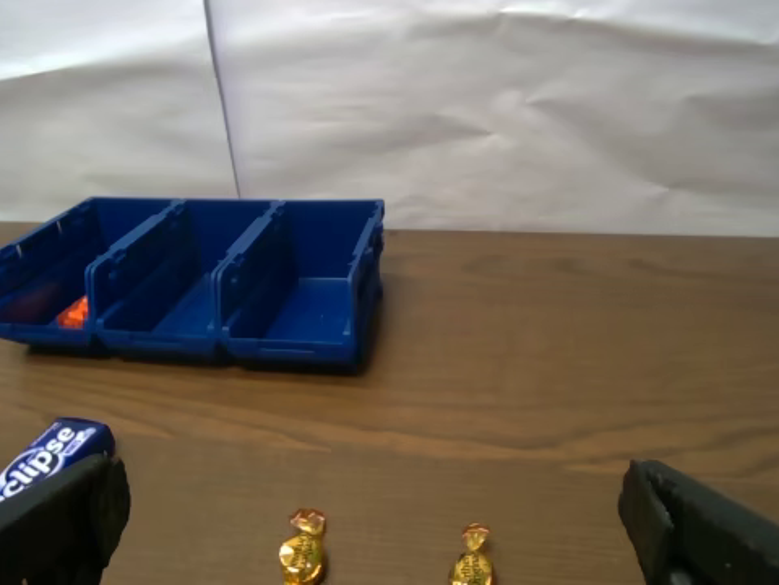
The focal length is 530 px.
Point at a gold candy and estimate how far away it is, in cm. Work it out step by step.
Pixel: (302, 553)
Opposite edges: (281, 546), (322, 546)
Apparent size = 322 - 281 = 41 px
True size ≈ 2.0 cm
Depth = focal length * true size / apparent size = 530 * 2.0 / 41 = 25.9 cm
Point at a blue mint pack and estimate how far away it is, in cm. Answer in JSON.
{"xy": [78, 437], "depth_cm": 31.4}
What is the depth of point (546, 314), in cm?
45.1
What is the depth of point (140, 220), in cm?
52.3
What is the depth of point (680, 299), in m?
0.459
